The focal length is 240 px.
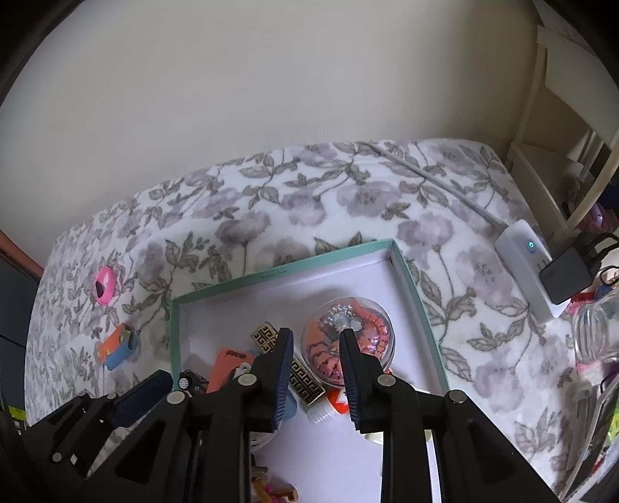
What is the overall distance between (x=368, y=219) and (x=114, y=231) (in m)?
0.474

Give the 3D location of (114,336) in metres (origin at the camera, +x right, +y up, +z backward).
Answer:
(-0.262, -0.083, -0.223)

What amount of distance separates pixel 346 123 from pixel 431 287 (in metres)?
0.279

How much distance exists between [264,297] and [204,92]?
32.1 cm

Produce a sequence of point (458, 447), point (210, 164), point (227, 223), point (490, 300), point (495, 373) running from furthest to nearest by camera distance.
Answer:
point (210, 164)
point (227, 223)
point (490, 300)
point (495, 373)
point (458, 447)

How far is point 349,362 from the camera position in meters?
0.092

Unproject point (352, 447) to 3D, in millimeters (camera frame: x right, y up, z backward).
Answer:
(32, -145, -158)

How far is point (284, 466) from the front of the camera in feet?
0.514

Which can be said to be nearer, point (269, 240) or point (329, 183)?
point (269, 240)

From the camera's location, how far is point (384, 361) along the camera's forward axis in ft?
0.511

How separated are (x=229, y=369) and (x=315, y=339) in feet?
0.247

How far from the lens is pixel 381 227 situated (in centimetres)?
24.9

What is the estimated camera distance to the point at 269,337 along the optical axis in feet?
0.645

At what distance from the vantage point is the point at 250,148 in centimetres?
34.8

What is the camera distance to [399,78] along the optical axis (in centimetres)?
24.8

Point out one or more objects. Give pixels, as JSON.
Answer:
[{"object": "clear round case", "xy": [373, 334]}]

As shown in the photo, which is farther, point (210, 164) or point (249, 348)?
point (210, 164)

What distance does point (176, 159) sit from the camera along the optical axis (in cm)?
34.6
